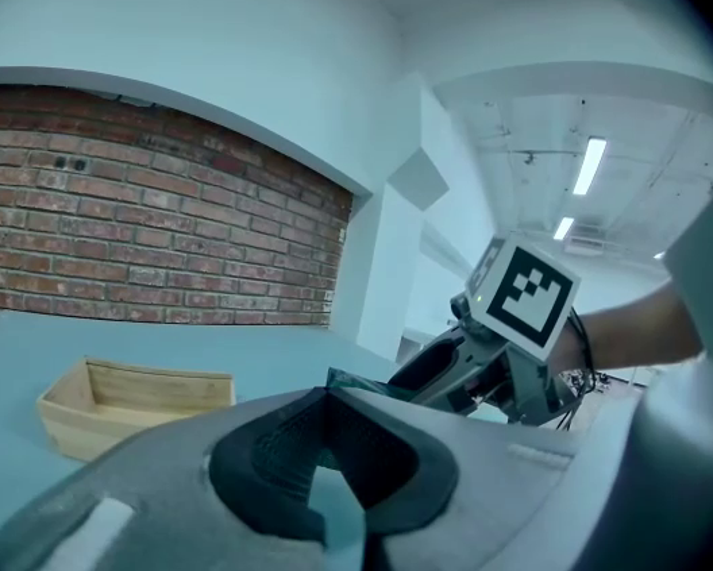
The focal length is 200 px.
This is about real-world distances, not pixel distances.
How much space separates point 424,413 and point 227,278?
0.708 metres

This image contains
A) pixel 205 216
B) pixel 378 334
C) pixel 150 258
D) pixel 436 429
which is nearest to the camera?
pixel 436 429

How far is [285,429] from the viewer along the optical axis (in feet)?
0.226

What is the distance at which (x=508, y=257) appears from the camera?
0.401 feet

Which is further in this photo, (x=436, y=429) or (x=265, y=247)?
(x=265, y=247)

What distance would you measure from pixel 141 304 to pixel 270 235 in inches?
19.51

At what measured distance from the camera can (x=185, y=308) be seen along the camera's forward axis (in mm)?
513

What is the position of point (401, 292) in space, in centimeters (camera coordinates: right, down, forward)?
(24.3, 3.6, 109.3)

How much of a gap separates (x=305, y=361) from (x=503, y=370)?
495 mm

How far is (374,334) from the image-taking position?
984 millimetres

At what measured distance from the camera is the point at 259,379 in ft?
1.242

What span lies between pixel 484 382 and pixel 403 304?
3.279ft

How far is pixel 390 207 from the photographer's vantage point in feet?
3.048

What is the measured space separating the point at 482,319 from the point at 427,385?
7.2cm

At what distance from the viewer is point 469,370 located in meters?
0.133

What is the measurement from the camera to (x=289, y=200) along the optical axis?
0.740 metres

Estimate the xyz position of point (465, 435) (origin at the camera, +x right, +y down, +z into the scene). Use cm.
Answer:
(4.1, 5.4, 6.1)

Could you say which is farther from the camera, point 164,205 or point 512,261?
point 164,205

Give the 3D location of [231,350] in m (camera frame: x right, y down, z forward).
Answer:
(-0.327, 0.173, 0.463)

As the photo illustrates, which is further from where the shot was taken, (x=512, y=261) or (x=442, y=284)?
(x=442, y=284)

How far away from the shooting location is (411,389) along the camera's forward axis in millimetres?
220

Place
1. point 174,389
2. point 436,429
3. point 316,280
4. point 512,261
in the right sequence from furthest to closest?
point 316,280, point 174,389, point 512,261, point 436,429

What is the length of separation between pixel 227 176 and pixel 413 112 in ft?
2.805
